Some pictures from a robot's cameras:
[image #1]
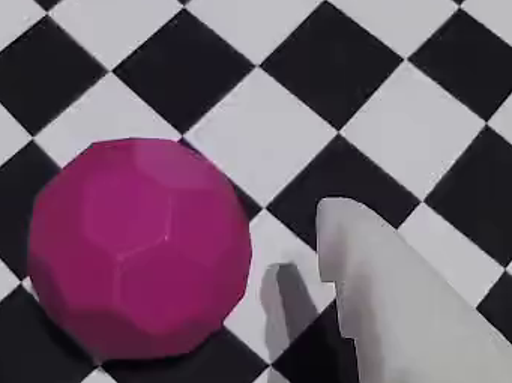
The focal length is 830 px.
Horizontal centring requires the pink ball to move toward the right.
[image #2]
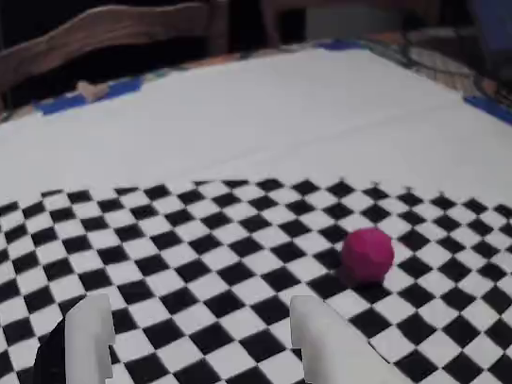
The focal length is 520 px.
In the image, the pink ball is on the right.
